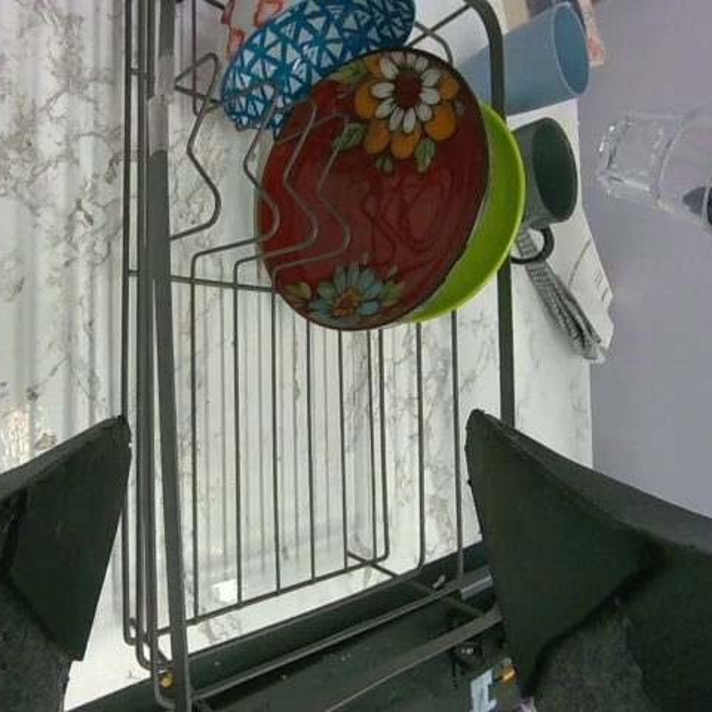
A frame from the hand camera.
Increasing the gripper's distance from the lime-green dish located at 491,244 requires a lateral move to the left.
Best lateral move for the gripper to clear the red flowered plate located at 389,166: left.
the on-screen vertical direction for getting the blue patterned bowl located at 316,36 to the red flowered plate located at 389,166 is down
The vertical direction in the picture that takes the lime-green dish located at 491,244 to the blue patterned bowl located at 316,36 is up.
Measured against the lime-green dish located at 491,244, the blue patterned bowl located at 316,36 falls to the left in the image.
